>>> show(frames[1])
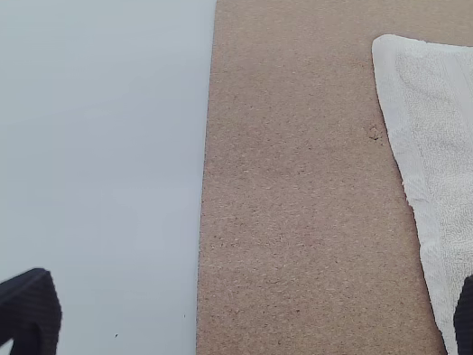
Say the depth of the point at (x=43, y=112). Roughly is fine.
Approximately 38 cm
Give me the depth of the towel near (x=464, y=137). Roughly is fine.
Approximately 34 cm
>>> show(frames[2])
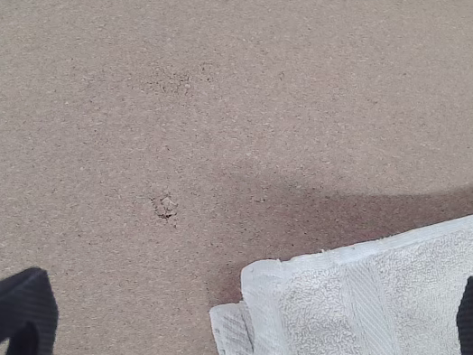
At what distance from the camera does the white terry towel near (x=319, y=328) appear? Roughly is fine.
Approximately 25 cm
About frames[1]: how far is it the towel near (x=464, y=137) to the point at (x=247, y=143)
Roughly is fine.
Approximately 16 cm
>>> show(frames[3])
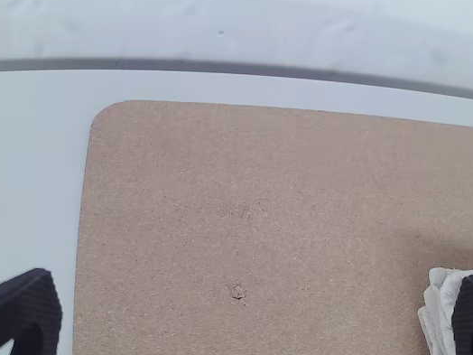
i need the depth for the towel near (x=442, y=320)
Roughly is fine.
Approximately 33 cm
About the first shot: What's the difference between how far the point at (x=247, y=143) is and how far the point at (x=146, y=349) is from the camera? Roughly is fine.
Approximately 7 cm
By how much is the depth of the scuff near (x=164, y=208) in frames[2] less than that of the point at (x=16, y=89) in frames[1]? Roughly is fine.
14 cm
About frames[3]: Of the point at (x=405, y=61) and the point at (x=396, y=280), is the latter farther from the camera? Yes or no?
No
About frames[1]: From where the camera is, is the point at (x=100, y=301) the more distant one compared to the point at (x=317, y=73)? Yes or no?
No
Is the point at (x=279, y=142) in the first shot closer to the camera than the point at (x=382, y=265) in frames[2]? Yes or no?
No
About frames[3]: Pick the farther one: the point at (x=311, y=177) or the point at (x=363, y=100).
The point at (x=363, y=100)
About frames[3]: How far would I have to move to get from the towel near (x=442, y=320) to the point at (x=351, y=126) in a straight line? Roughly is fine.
Approximately 22 cm
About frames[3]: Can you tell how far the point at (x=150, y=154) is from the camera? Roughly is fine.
Approximately 42 cm
